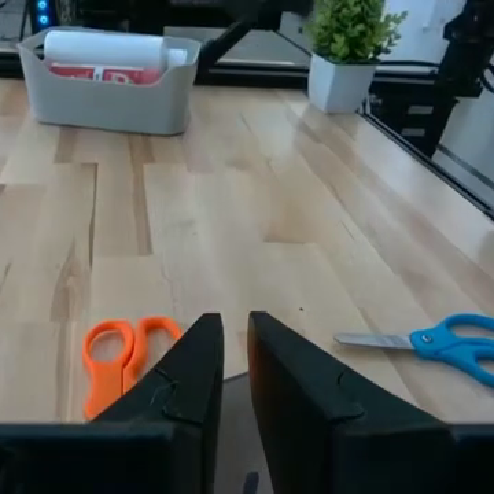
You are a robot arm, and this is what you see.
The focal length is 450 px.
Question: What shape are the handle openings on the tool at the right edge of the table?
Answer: They are rounded, elongated loops.

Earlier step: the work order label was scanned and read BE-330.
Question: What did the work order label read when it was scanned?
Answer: The work order label read BE-330.

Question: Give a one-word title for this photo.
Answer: Workbench

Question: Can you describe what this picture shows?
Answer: Two dark gripper jaws point over a light wooden table with orange-handled and blue-handled scissors on it, and a grey bin and a potted plant stand at the back.

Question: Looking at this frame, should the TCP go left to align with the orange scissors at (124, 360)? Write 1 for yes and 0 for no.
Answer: 1

